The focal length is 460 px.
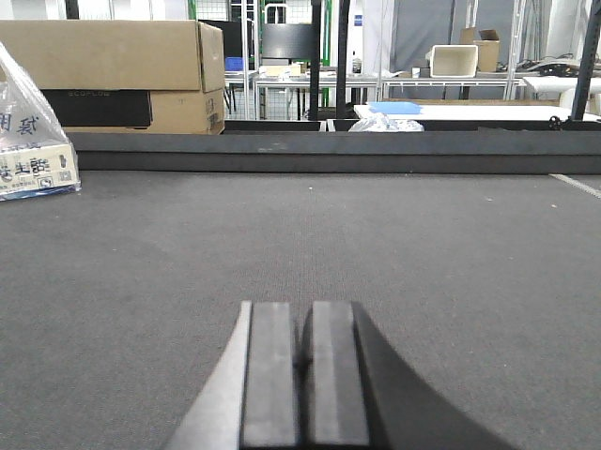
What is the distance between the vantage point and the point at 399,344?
39.1cm

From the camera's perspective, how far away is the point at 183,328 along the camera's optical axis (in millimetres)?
412

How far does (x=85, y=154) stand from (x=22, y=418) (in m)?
0.70

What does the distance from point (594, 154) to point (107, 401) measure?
35.99 inches

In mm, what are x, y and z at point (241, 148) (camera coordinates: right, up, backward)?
(-112, 120, -906)

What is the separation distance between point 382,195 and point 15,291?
1.748 feet

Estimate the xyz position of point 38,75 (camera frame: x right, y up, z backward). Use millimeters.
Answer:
(-494, 255, -885)

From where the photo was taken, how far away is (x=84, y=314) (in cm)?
43.5

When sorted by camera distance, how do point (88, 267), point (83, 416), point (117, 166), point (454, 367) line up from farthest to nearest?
point (117, 166), point (88, 267), point (454, 367), point (83, 416)

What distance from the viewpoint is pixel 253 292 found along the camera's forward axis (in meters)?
0.47

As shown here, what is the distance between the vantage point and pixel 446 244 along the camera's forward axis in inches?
23.04

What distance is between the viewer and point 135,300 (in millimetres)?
458

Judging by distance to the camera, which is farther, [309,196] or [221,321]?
[309,196]

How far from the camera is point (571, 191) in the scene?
0.79 metres

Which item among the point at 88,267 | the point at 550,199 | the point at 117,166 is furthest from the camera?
the point at 117,166

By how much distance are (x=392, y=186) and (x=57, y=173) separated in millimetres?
567

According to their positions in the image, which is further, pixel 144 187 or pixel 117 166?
pixel 117 166

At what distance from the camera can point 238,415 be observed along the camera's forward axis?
0.08 metres

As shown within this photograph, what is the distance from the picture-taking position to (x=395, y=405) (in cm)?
7.8

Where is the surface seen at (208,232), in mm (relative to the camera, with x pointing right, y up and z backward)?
(-121, -31, -624)

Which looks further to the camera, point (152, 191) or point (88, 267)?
point (152, 191)

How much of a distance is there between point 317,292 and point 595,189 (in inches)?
23.36

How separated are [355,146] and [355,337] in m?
0.81
